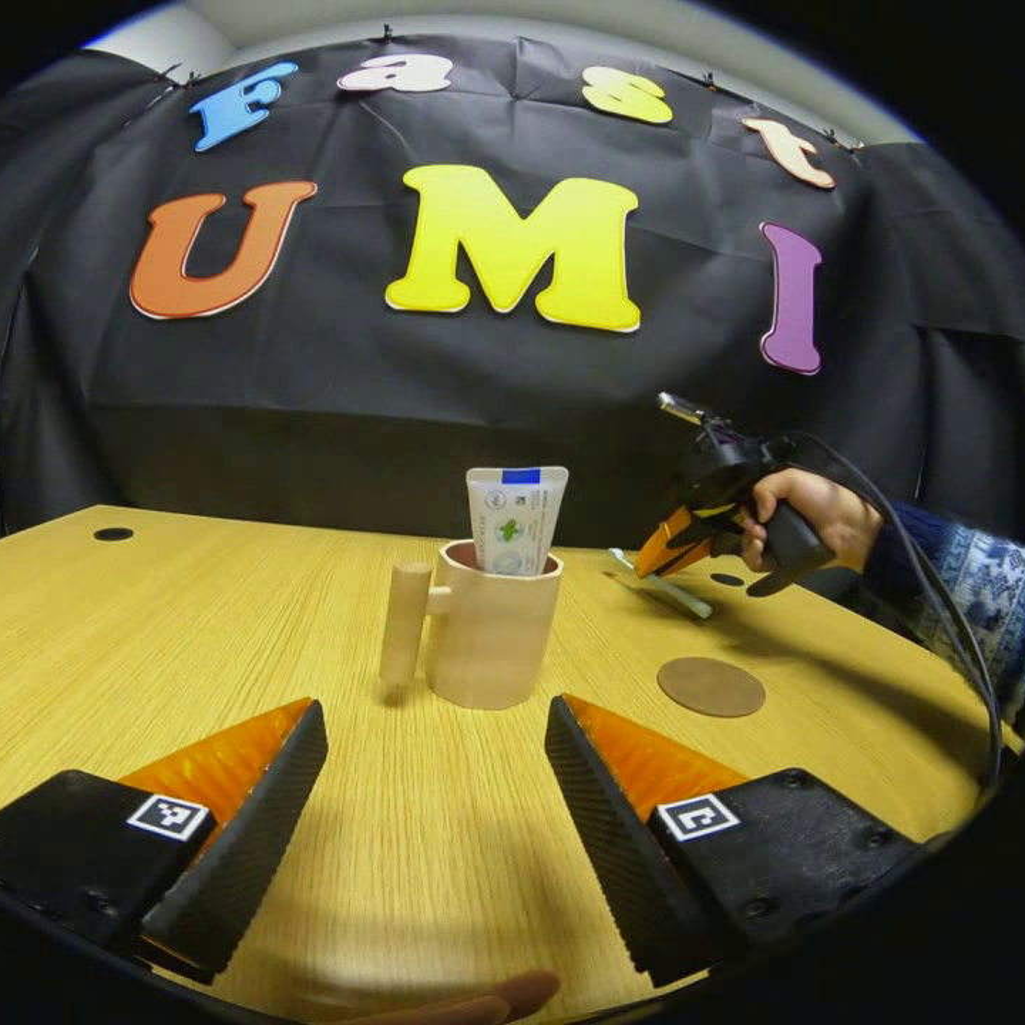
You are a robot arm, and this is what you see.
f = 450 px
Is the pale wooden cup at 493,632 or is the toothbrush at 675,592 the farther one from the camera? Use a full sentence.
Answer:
Out of the pale wooden cup at 493,632 and the toothbrush at 675,592, the one further from the camera is the toothbrush.
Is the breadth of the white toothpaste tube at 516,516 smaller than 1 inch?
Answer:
No.
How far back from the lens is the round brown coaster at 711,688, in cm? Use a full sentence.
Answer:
The round brown coaster at 711,688 lies at roughly 26.4 centimetres from the camera.
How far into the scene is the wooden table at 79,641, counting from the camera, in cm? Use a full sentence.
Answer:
The distance from the camera to the wooden table at 79,641 is 21.0 centimetres.
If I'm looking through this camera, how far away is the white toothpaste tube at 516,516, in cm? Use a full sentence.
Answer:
The white toothpaste tube at 516,516 lies at roughly 20.8 centimetres from the camera.
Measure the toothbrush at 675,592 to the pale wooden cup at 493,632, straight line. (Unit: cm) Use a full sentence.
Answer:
The toothbrush at 675,592 and the pale wooden cup at 493,632 are 29.6 centimetres apart.
